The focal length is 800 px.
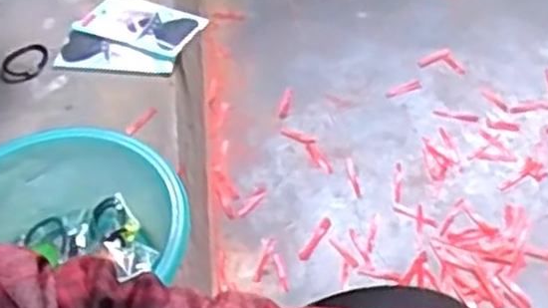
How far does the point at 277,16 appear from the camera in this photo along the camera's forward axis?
1218 millimetres

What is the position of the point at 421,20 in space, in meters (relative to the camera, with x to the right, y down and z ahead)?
(0.218, -0.197, 1.162)

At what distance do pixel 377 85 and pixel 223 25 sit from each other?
271 mm

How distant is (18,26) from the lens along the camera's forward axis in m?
0.978

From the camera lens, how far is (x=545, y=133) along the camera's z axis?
1.016m

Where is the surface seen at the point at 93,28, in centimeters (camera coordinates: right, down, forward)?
(-21.0, -14.7, 94.9)

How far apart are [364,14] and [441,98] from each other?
20.2cm

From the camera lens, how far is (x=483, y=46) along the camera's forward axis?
1.123m

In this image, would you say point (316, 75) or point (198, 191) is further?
point (316, 75)

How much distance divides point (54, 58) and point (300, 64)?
363 mm

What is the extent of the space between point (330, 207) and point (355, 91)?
0.706 ft

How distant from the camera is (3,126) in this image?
877mm

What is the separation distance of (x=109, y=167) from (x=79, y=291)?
0.519m

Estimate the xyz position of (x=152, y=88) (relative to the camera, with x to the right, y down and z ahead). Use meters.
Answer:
(-0.130, -0.071, 0.871)

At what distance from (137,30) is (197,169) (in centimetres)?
17.5

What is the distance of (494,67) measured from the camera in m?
1.096

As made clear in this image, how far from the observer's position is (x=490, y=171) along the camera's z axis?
0.986 metres

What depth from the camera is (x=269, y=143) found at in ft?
3.510

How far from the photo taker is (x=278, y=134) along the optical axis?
42.19 inches
